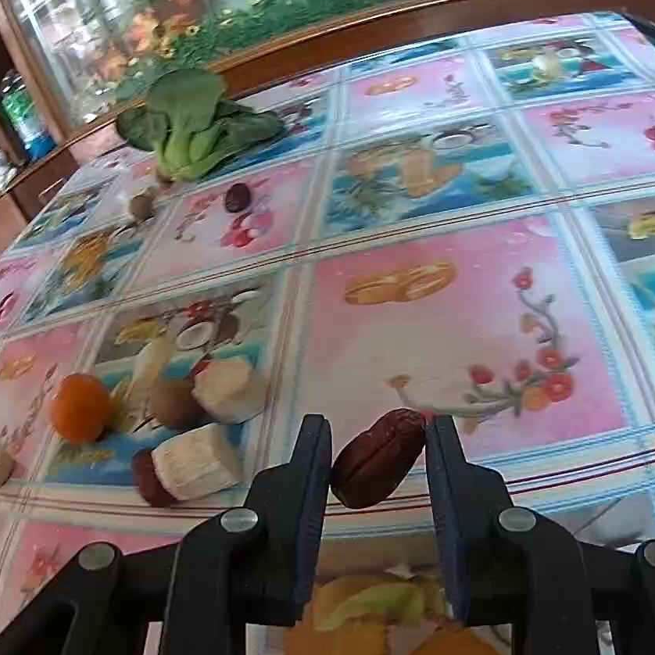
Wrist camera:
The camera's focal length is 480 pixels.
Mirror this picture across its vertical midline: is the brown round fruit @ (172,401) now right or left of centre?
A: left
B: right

B

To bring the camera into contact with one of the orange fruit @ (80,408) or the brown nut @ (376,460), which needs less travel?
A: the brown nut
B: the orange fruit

A

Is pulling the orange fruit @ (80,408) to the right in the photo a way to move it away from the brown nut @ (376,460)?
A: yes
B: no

B

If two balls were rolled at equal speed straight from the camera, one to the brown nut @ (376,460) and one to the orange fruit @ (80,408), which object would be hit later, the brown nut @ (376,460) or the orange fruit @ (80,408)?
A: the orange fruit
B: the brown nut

A

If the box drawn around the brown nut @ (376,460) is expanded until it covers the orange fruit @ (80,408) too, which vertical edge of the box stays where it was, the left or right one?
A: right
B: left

A

